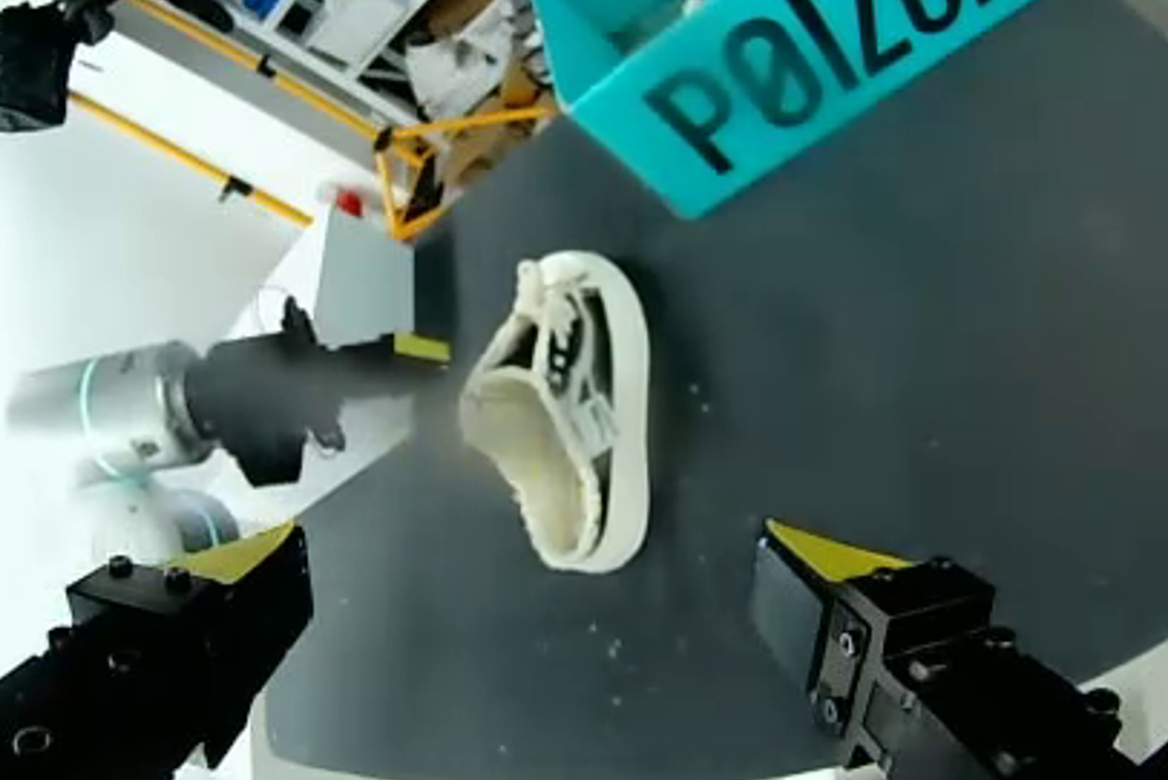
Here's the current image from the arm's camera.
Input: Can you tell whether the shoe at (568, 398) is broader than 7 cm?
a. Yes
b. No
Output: a
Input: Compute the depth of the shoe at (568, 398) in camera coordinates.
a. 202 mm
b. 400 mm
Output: b
